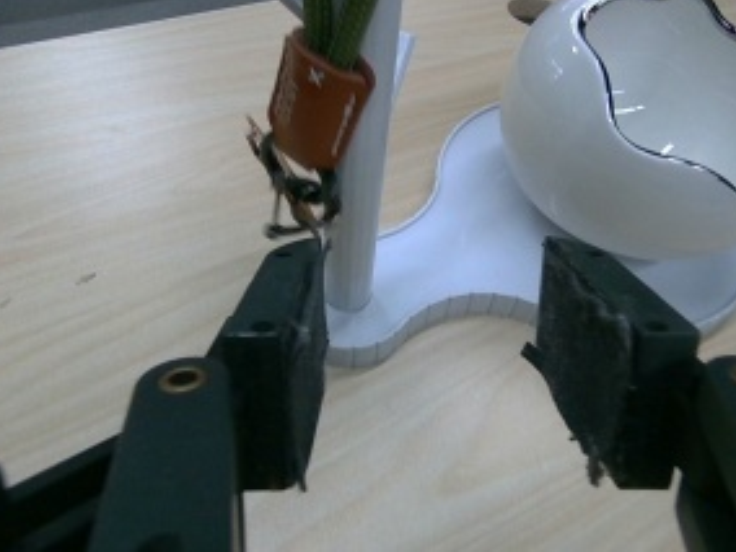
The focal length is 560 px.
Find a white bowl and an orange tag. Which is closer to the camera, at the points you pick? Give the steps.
White bowl: pixel (649, 110), depth ≈ 29.3 cm
Orange tag: pixel (322, 92), depth ≈ 13.8 cm
Compare the depths: 13.8 < 29.3
Closer to the camera: orange tag
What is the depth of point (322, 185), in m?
0.17
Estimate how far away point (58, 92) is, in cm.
32.6
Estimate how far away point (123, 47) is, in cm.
36.2
